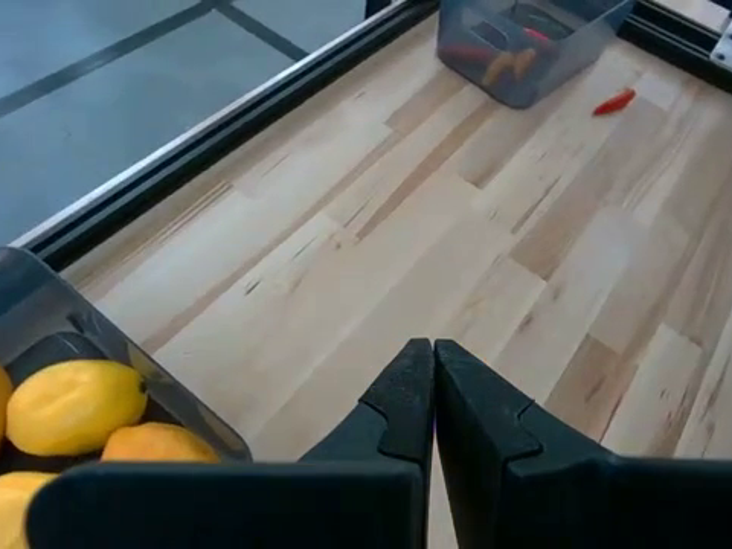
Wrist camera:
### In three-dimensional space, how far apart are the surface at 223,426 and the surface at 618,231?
359mm

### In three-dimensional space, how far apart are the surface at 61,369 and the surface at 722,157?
591mm

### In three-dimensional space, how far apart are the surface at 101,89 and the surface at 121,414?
1785mm

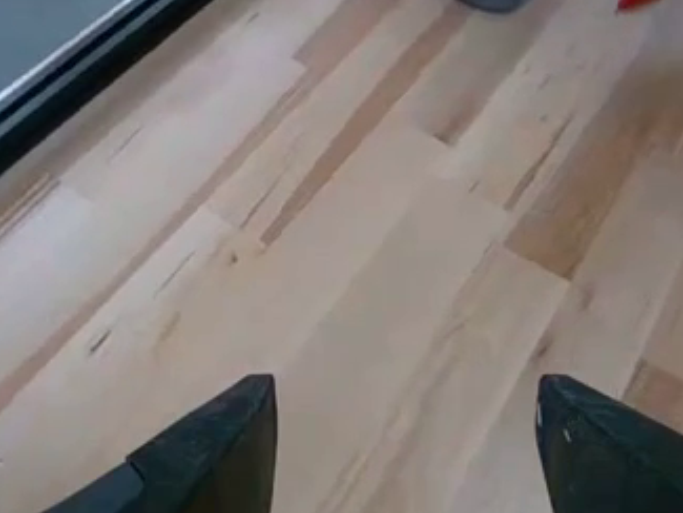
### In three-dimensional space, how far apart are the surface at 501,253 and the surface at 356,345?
92mm

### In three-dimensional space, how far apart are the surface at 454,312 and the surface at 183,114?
188mm

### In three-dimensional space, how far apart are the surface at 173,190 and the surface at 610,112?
256mm

